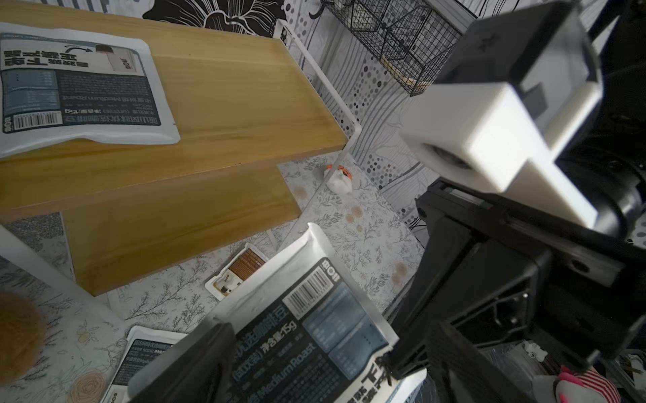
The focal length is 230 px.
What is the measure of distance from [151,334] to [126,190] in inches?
13.01

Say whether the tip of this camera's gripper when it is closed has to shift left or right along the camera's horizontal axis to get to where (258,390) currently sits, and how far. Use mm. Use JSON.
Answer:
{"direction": "left", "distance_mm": 29}

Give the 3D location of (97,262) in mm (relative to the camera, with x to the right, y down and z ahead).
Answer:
(-266, 65, 263)

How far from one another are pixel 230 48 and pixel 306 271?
0.955 ft

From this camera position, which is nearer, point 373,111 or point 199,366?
point 199,366

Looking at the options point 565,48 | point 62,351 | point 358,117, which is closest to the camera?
point 565,48

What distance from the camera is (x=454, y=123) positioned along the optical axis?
0.070 m

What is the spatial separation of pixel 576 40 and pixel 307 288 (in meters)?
0.114

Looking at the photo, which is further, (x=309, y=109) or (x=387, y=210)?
(x=387, y=210)

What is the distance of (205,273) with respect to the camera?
1.474ft

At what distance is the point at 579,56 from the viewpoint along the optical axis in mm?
64

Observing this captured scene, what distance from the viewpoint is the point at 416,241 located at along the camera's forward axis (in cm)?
75.3

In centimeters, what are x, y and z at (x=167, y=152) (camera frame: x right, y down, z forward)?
(-12.7, -3.7, 18.0)

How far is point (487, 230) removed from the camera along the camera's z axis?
116 millimetres

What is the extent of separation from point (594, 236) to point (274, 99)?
0.271 metres

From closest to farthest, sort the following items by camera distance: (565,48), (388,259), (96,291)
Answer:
(565,48) < (96,291) < (388,259)

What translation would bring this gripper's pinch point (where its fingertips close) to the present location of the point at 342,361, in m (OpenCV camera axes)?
(0.007, 0.017, 0.008)

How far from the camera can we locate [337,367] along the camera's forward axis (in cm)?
10.3

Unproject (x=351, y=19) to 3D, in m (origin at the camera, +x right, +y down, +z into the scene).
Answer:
(0.066, -0.471, 0.625)

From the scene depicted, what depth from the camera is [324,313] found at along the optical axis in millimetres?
100

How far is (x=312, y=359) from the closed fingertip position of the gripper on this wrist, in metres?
0.017

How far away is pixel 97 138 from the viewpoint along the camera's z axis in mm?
150

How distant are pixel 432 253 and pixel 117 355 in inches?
18.81

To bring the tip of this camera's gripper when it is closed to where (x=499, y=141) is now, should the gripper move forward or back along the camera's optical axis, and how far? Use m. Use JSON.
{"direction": "back", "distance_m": 0.029}

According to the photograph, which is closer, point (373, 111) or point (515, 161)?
point (515, 161)

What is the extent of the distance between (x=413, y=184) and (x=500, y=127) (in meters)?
0.753

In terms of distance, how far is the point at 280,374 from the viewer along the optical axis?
9.8 centimetres
